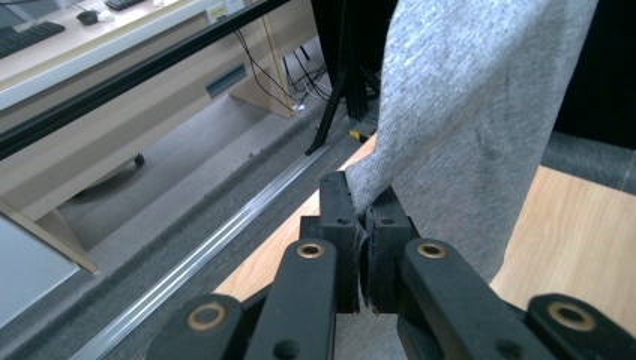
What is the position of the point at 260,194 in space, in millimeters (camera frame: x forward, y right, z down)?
(1424, -254, 62)

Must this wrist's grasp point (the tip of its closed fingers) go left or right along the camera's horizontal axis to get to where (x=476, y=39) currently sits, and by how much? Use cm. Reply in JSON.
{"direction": "right", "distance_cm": 3.3}

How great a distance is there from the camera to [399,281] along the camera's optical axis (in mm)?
76

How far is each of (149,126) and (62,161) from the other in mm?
303

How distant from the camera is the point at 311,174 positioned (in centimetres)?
147.3

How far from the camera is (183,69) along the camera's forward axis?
1.261m

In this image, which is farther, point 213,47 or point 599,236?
point 213,47

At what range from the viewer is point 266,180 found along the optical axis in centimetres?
148.3

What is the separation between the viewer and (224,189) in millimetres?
1486

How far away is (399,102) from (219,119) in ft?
6.351

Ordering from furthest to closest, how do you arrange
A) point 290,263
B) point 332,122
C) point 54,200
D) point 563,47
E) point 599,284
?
point 332,122
point 54,200
point 599,284
point 563,47
point 290,263

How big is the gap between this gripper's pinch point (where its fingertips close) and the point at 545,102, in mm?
88

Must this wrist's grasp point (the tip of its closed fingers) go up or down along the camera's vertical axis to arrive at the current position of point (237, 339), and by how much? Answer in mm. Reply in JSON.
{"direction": "down", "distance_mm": 19}

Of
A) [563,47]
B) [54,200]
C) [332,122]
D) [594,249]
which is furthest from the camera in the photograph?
[332,122]

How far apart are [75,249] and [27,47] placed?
2.435ft

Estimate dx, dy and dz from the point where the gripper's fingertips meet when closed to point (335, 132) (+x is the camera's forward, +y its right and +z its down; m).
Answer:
(1.533, 0.075, -0.246)

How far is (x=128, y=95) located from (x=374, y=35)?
1.013m

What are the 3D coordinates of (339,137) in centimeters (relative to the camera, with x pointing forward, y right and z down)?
(161.8, 10.5, -21.2)

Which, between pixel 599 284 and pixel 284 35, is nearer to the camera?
pixel 599 284

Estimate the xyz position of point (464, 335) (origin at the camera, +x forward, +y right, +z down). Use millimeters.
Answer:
(48, 22, 23)

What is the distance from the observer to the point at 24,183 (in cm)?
103.6

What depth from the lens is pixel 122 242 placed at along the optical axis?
138.1 cm

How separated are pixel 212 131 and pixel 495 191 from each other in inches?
71.54

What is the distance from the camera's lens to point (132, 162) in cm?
171.8

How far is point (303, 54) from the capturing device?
221.3cm

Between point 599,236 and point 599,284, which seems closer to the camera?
point 599,284

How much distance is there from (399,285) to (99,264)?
5.171ft
